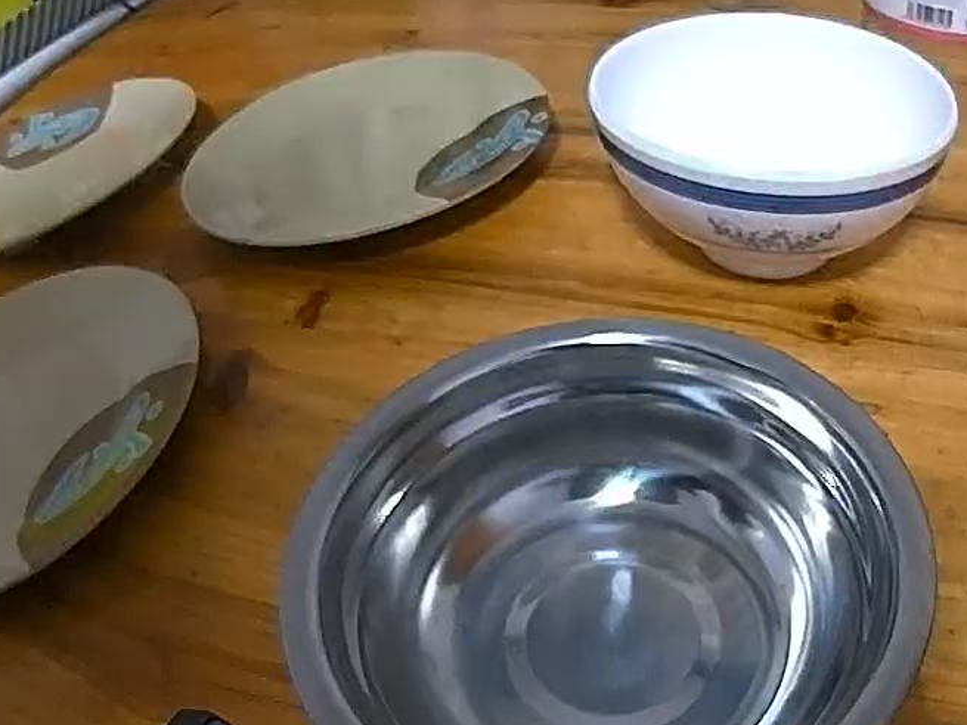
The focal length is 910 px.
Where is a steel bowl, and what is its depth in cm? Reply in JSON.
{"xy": [607, 591], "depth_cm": 20.8}
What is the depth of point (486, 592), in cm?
20.5
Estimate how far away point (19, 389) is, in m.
0.271
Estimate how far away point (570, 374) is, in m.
0.213
